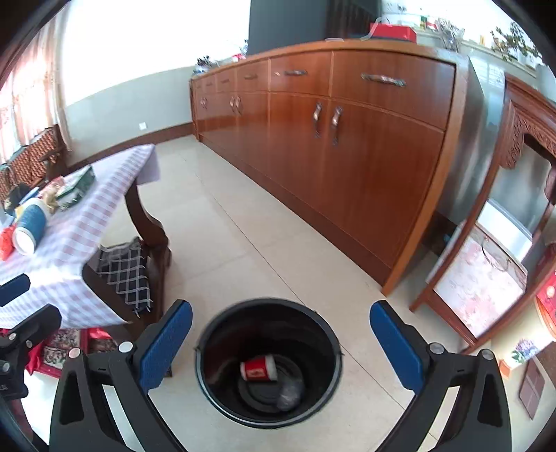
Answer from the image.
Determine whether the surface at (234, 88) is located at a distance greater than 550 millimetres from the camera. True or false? true
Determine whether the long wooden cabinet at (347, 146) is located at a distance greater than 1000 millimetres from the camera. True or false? false
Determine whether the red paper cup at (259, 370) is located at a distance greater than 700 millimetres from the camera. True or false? false
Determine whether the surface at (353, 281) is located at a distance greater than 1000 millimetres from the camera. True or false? false
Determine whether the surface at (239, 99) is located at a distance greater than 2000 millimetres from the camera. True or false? false
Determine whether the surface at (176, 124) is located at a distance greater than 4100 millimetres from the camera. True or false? false
